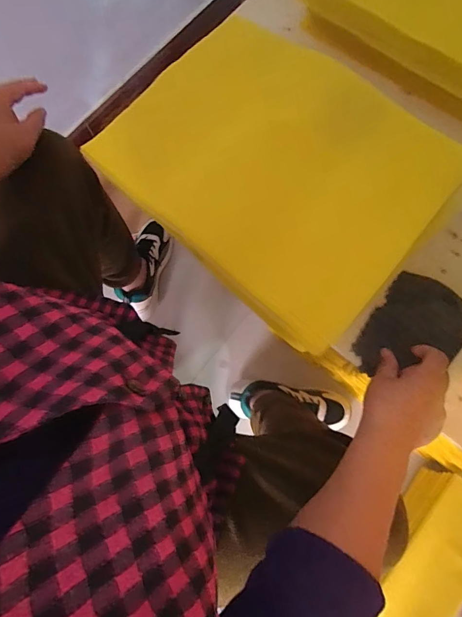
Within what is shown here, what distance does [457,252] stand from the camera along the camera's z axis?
1.511ft

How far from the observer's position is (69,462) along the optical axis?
0.173m

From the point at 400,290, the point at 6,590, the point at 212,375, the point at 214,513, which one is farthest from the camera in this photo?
the point at 212,375

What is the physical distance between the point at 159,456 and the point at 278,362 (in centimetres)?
76.4

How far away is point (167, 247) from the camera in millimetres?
876

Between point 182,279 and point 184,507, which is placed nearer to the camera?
point 184,507

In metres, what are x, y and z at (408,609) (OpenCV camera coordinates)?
(0.316, 0.536, 0.655)

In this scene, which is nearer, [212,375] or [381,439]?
[381,439]

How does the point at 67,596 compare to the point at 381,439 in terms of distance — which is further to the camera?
the point at 381,439

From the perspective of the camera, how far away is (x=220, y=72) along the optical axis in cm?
43.1

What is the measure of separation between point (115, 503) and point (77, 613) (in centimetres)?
4.2

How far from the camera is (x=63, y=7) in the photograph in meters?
0.686

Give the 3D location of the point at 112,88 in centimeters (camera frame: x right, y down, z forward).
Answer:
(-30.4, -56.5, 89.4)

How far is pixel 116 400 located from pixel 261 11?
0.684 metres

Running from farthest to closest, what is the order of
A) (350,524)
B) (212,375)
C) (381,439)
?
(212,375), (381,439), (350,524)

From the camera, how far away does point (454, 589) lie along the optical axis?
25.68 inches

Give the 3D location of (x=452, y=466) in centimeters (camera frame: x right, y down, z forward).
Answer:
(44.6, 31.7, 72.5)

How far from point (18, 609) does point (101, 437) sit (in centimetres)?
6.8

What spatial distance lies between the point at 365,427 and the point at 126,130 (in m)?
0.427

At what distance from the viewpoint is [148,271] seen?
2.652ft

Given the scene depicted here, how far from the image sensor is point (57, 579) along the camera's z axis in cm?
15.2

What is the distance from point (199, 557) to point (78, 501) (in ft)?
0.255

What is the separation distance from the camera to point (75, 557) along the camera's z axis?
6.32 inches
